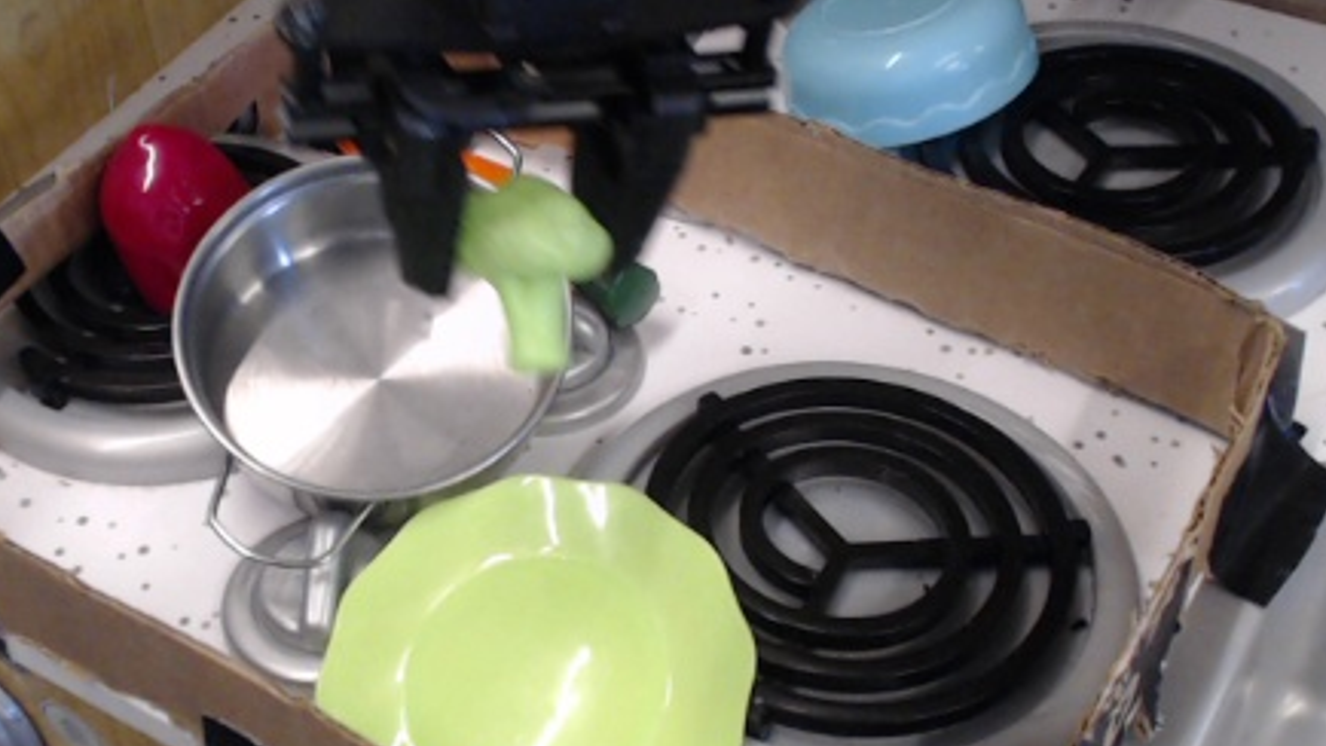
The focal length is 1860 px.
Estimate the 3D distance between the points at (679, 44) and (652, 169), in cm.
2.6
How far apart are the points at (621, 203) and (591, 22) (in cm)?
4.7
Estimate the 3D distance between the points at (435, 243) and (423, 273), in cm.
0.9
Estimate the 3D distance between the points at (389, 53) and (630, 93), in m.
0.049
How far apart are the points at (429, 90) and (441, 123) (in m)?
0.007
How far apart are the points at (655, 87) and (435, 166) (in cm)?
4.6
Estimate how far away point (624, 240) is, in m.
0.394
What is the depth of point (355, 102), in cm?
35.8
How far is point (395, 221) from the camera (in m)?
0.374
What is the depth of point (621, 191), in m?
0.382
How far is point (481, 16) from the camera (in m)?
0.349
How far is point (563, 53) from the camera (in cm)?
34.9
